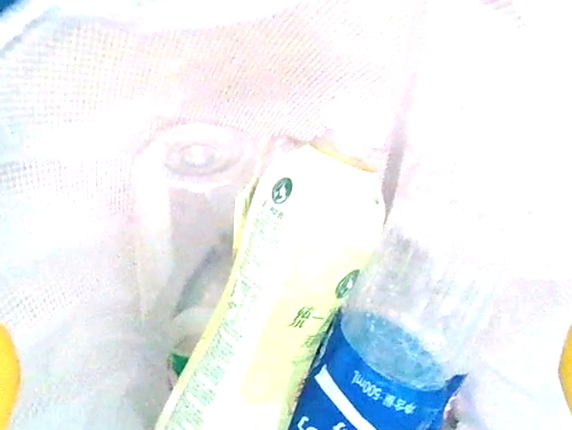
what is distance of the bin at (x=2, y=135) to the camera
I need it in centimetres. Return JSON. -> {"value_cm": 21.8}
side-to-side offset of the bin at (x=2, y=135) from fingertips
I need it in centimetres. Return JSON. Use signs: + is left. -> {"left_cm": 11.3}
